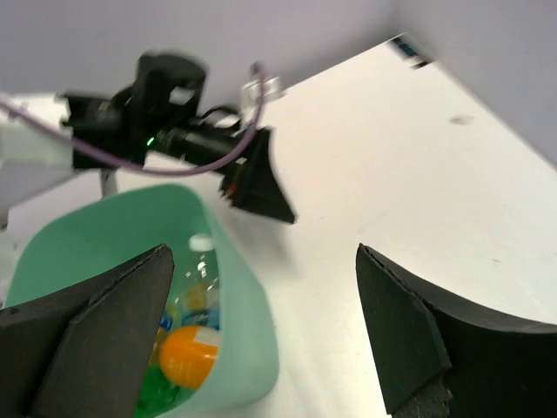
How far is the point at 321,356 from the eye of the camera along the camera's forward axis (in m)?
0.47

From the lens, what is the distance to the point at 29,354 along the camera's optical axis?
65mm

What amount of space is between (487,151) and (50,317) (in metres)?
0.65

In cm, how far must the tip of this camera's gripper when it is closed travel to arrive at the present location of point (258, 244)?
43.3

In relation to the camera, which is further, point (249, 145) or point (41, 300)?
point (249, 145)

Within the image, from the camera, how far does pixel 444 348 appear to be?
0.229 feet

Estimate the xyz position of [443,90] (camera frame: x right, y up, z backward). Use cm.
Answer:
(31.7, 23.9, -65.1)

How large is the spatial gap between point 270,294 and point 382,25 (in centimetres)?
64.8

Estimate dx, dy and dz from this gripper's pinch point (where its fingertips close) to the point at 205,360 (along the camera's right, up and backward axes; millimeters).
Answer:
(-68, -132, -195)

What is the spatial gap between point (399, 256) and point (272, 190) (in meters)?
0.23

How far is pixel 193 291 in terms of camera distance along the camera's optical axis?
475mm

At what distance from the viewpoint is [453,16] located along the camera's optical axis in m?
0.57

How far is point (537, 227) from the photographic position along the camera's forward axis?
48.9 cm

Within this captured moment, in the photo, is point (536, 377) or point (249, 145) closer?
point (536, 377)

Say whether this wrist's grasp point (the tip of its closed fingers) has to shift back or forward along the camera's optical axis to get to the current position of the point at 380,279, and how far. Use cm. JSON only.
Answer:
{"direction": "back", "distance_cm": 3.6}

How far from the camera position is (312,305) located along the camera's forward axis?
1.672 feet

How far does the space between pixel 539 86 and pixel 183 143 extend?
0.50m

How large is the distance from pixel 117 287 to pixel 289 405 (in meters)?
0.43

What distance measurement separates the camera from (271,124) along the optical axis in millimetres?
710

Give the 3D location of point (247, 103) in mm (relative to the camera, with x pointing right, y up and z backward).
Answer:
(-39, 138, -424)

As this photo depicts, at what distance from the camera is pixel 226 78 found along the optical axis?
714 mm

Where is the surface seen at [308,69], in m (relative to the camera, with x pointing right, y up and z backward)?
(0.068, 0.331, -0.775)

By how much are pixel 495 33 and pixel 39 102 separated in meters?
0.61

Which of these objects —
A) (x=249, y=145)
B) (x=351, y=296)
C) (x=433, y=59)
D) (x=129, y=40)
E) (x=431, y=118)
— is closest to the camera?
(x=249, y=145)

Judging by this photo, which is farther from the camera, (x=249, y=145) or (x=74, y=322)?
(x=249, y=145)

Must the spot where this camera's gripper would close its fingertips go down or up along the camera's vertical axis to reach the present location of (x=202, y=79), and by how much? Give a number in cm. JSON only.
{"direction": "up", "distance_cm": 16.8}

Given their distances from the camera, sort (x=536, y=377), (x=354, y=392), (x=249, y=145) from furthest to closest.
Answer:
(x=354, y=392) → (x=249, y=145) → (x=536, y=377)
